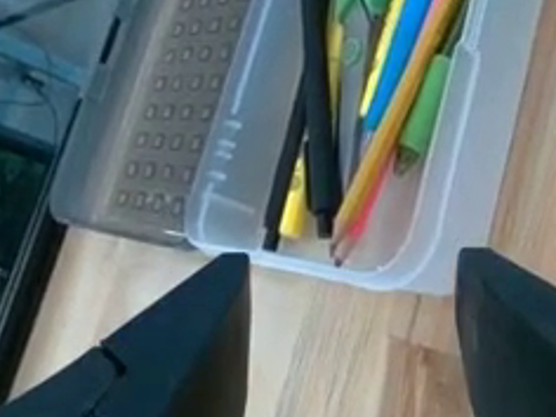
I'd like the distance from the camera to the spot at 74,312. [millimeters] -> I'd say 470mm.
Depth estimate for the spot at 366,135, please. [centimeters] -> 28.2cm or so.
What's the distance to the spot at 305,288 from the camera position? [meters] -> Looks like 0.303m.
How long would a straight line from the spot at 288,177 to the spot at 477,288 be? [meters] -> roughly 0.221m
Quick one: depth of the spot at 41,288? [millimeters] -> Around 515mm.
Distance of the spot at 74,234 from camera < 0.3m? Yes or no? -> no
